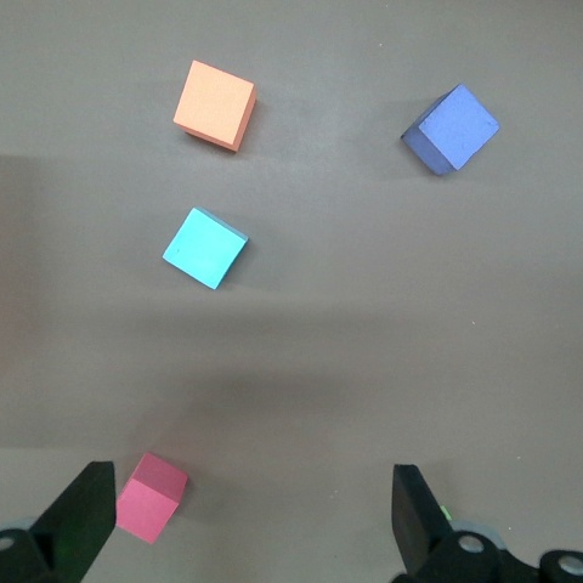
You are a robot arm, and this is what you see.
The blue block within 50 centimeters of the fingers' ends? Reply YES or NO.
YES

